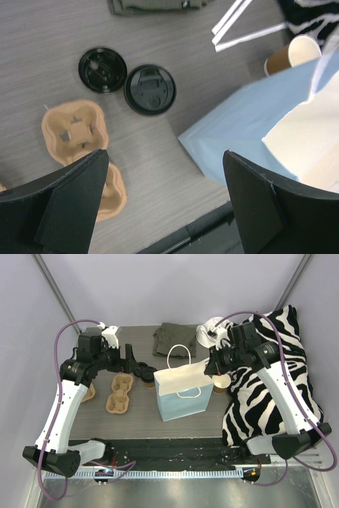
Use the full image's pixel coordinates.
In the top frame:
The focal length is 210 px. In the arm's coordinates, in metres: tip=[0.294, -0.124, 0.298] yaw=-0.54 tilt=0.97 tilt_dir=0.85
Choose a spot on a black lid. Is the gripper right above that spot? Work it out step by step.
Black lid: at (149, 89)
Spot straight below the gripper: (131, 147)
Offset right in the picture ≈ 0.019 m
Offset up in the picture ≈ 0.094 m
Picture right, in the arm's axes = (cos(yaw), sin(yaw)) = (cos(-0.54), sin(-0.54)) = (0.858, -0.514)
Picture up, in the arm's axes = (-sin(yaw), cos(yaw)) = (0.514, 0.858)
Move = offset right * picture right + offset up * picture up = 0.019 * (0.858, -0.514) + 0.094 * (0.514, 0.858) = (0.065, 0.071) m
Goal = tip + move = (0.294, -0.124) + (0.065, 0.071) = (0.359, -0.053) m
Length of the move = sqrt(0.065^2 + 0.071^2) = 0.096 m
Lined up (within 0.02 m)? 0.096 >= 0.02, so no
